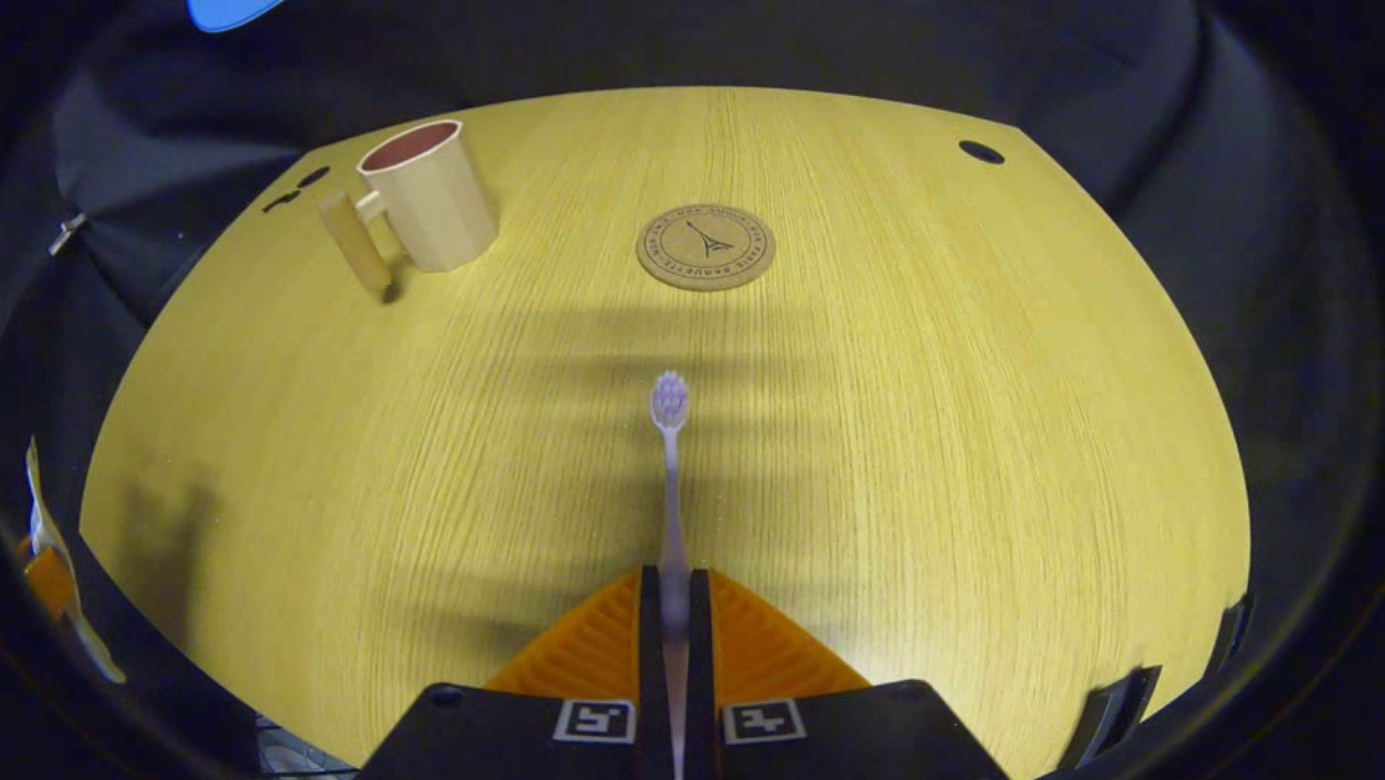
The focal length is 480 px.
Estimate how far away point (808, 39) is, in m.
0.391
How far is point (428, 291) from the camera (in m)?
0.300
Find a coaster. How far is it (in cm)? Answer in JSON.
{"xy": [703, 251], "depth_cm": 29.4}
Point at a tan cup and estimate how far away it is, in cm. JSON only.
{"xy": [414, 170], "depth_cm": 23.9}
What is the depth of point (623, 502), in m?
0.205
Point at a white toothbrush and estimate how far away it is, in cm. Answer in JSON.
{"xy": [671, 391], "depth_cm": 18.4}
